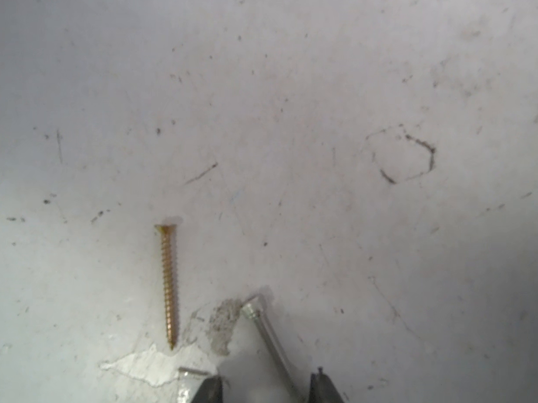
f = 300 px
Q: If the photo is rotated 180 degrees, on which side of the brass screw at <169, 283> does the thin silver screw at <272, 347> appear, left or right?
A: left
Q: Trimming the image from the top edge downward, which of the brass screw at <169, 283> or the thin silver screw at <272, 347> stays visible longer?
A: the thin silver screw
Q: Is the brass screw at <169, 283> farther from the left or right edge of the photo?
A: right
